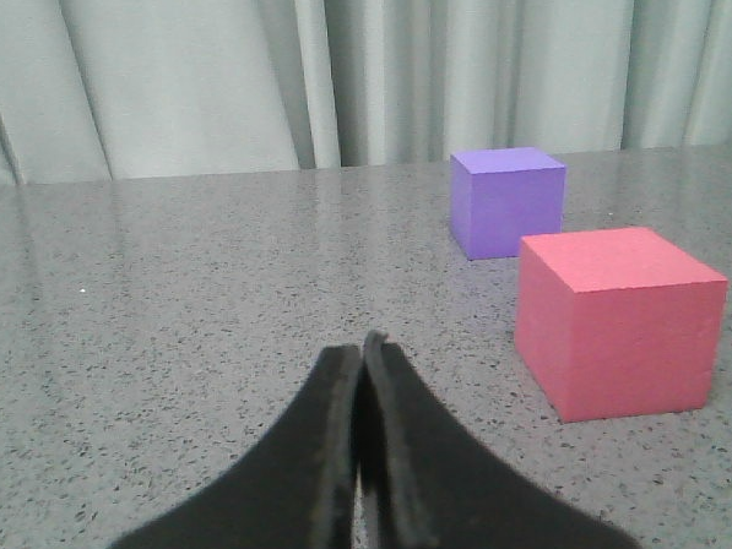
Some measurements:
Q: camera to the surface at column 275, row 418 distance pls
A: Roughly 10.0 inches from the viewpoint.
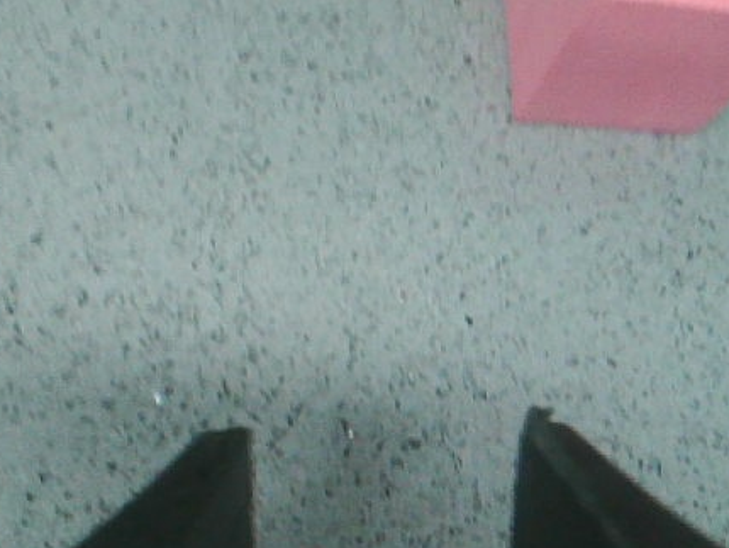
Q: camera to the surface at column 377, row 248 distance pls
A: Roughly 9.0 inches from the viewpoint.
